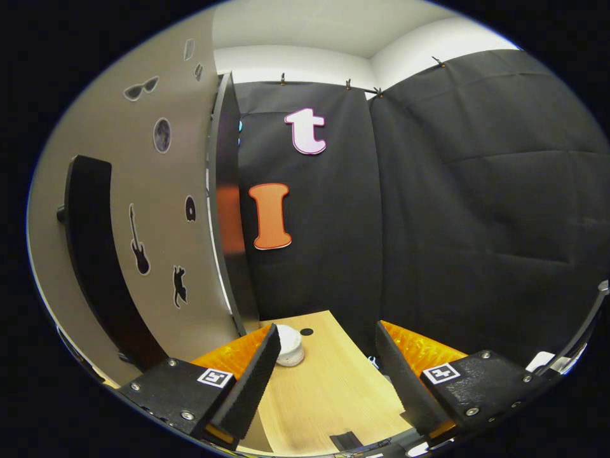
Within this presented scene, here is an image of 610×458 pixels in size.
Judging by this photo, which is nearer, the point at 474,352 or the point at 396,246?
the point at 474,352

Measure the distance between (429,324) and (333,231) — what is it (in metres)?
0.32

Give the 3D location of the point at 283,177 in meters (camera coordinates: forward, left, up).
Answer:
(0.399, 0.045, 0.117)

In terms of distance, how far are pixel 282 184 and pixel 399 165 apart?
0.866ft

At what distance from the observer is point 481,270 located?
0.24 m

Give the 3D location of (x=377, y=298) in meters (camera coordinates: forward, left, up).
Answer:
(0.484, -0.187, -0.208)

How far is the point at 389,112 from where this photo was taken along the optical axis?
1.343ft

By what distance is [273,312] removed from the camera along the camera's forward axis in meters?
0.42

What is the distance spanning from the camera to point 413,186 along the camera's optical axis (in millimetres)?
377

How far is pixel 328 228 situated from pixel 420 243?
0.20 m

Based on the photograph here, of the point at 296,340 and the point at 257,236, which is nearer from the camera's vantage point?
the point at 296,340

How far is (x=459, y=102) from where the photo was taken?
221 millimetres

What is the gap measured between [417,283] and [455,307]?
110mm

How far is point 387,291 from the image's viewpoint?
463mm

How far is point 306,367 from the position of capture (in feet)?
0.81

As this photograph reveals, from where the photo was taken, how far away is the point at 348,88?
0.42 m

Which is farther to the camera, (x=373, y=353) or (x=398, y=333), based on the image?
(x=373, y=353)

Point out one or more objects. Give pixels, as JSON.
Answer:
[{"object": "black handle", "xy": [94, 254]}, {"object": "door", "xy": [170, 254]}]
